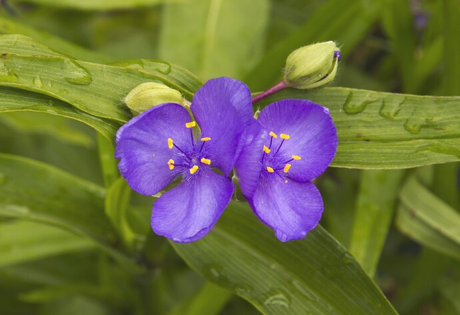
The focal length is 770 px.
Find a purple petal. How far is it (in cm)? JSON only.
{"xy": [223, 118], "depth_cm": 20.2}
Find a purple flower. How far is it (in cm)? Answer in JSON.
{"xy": [187, 157], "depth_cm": 21.1}
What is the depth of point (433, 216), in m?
0.299
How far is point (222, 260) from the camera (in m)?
0.243
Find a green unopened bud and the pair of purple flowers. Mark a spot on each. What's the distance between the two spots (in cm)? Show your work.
Green unopened bud: pixel (151, 96), depth ≈ 20.4 cm
Pair of purple flowers: pixel (227, 147), depth ≈ 20.3 cm
Offset across the image ≈ 2.4 cm
Depth offset = 20.4 − 20.3 = 0.1 cm
Straight-line distance = √(offset across the image² + depth offset²) = √(2.4² + 0.1²) = 2.4 cm
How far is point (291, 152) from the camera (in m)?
0.213
